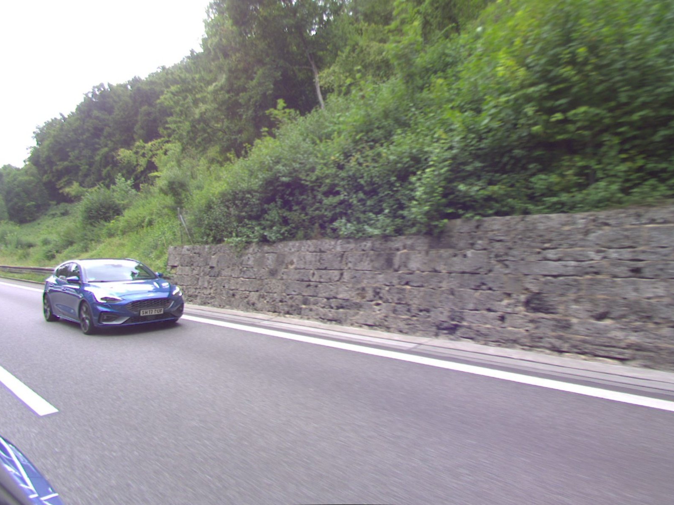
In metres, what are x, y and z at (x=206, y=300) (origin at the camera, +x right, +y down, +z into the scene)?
(-3.63, 1.30, 11.81)

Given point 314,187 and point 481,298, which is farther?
point 314,187

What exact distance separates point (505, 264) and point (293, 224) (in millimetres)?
6039

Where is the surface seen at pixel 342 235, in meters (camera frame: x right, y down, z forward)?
(0.12, -0.38, 9.46)

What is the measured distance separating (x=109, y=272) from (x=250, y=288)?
10.3ft

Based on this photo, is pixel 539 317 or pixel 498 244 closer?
pixel 539 317

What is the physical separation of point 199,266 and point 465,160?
8.42 m

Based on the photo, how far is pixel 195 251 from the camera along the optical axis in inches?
511

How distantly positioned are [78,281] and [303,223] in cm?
528

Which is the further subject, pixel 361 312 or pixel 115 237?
pixel 115 237

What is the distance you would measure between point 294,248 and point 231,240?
2.61 metres

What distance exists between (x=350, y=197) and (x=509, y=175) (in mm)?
3282

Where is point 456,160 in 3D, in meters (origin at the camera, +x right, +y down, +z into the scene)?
(2.23, -1.65, 7.75)

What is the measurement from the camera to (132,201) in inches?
1308

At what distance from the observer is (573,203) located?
21.1ft

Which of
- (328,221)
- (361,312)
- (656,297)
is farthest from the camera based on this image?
(328,221)

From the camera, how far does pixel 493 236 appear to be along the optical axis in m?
6.67

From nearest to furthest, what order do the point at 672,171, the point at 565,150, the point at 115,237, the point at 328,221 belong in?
the point at 672,171 → the point at 565,150 → the point at 328,221 → the point at 115,237

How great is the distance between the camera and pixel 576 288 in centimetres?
566

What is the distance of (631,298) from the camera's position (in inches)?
205

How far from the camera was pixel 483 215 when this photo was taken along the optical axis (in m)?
7.28

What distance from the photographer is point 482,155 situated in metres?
7.30

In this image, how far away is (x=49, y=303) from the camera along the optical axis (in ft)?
31.7
